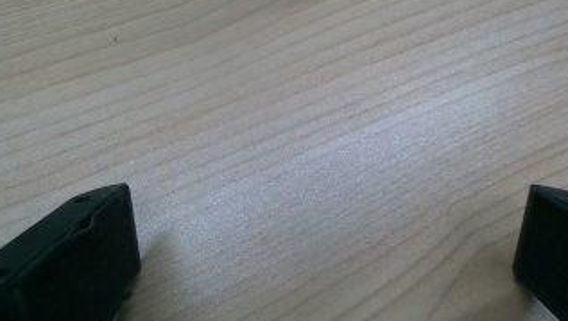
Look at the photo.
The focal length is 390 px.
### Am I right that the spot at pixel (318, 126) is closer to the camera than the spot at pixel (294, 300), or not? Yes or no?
No

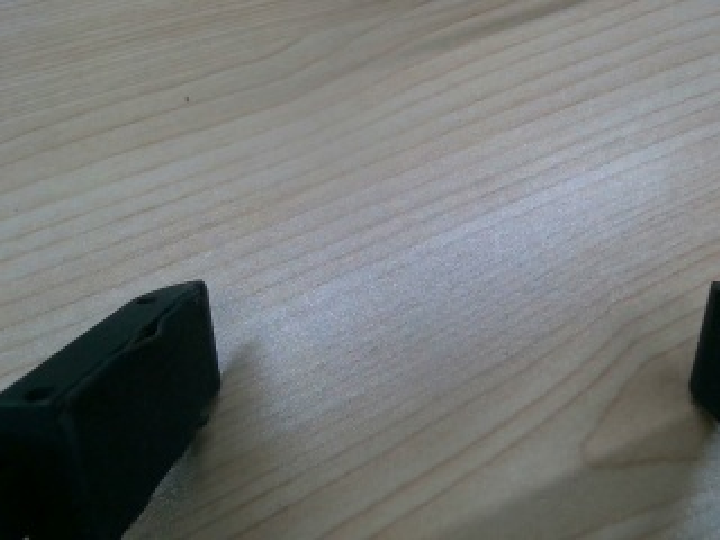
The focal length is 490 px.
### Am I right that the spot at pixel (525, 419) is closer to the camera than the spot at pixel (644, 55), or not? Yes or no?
Yes

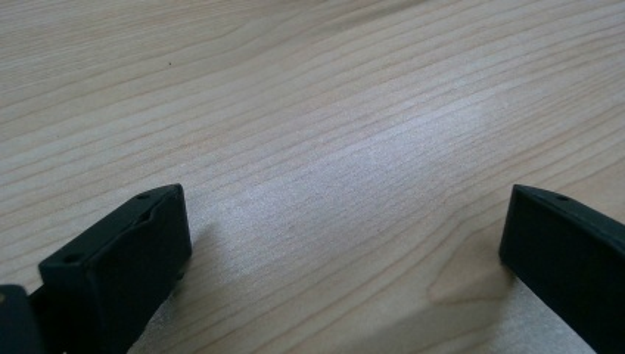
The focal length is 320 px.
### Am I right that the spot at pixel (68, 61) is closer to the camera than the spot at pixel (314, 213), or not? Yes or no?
No

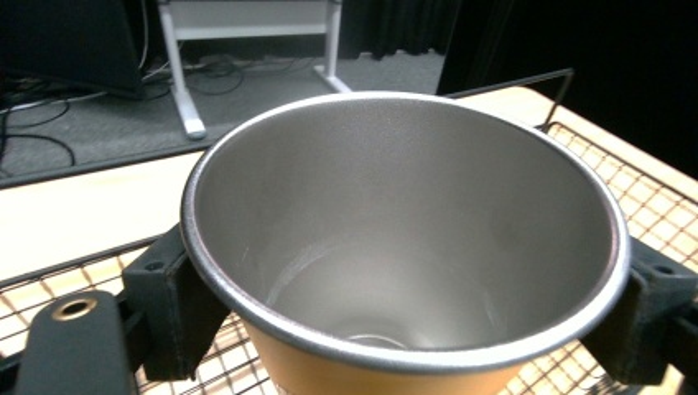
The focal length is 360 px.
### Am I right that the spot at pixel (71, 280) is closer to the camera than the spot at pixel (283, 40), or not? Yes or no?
Yes

